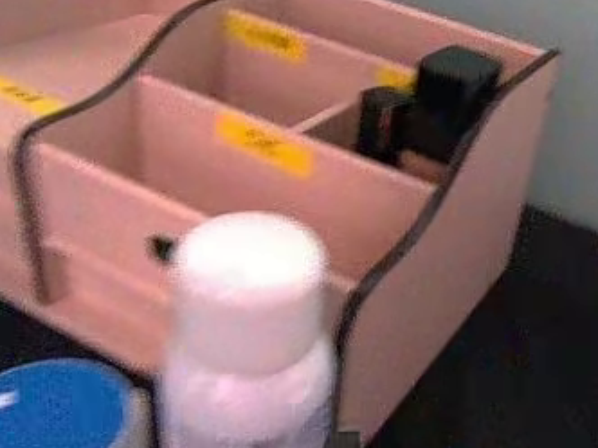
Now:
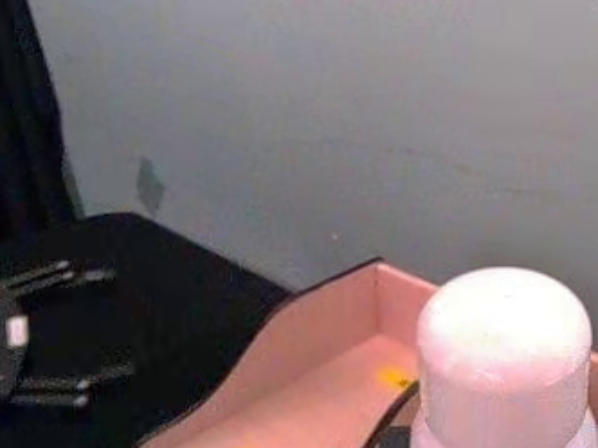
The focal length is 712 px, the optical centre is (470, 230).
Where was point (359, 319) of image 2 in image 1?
out of view
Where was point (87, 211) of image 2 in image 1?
out of view
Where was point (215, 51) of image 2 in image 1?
out of view
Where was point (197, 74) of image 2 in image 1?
out of view
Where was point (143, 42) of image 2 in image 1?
out of view
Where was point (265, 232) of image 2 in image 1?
out of view
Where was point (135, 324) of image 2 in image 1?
out of view
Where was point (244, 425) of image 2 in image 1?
out of view
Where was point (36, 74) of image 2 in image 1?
out of view
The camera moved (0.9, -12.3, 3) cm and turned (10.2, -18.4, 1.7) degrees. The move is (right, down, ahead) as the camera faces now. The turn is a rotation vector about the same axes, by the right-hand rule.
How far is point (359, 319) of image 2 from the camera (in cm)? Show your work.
Same point in image 1: out of view, so can't triangulate
Estimated depth ≈ 47.1 cm
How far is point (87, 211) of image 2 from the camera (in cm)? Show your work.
Same point in image 1: out of view, so can't triangulate
Estimated depth ≈ 100.8 cm
